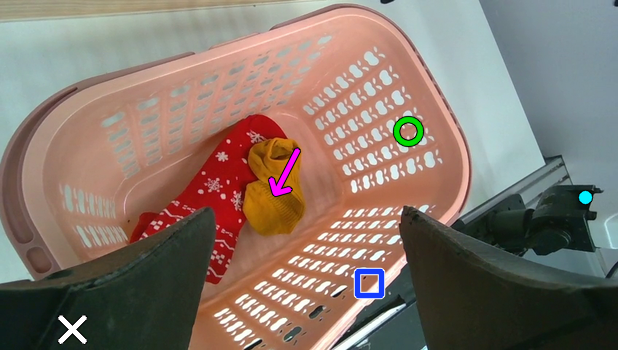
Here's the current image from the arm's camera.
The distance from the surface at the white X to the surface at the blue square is 0.19 m.
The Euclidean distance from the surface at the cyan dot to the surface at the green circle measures 0.30 m.
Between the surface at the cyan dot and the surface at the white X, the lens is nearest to the surface at the white X.
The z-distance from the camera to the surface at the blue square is 0.22 m.
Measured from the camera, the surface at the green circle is 0.31 m away.
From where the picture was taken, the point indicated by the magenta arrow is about 0.34 m away.
